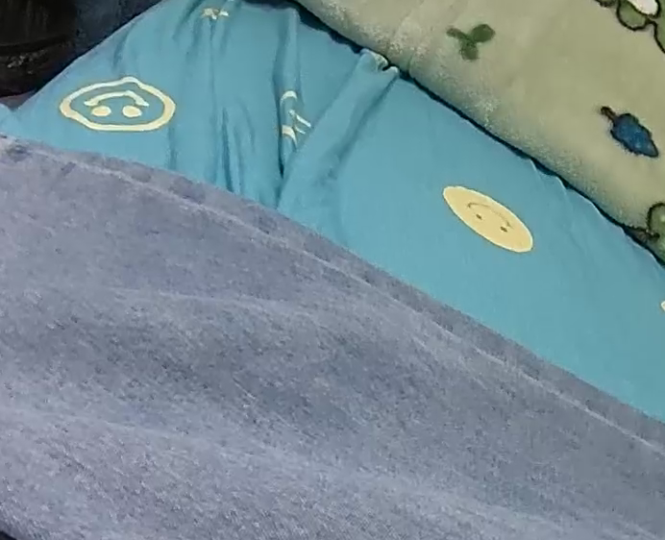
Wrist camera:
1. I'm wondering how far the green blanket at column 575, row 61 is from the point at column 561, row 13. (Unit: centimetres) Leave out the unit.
5.3
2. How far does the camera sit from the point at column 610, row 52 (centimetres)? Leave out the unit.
61.6
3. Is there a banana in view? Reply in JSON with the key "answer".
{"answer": "no"}
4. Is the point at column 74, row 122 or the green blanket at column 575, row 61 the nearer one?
point at column 74, row 122
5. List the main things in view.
teal smiley-print fabric, grey-blue fabric, pale green patterned blanket
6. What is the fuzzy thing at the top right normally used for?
keeping warm
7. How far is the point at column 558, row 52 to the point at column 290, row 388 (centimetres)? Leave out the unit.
46.8
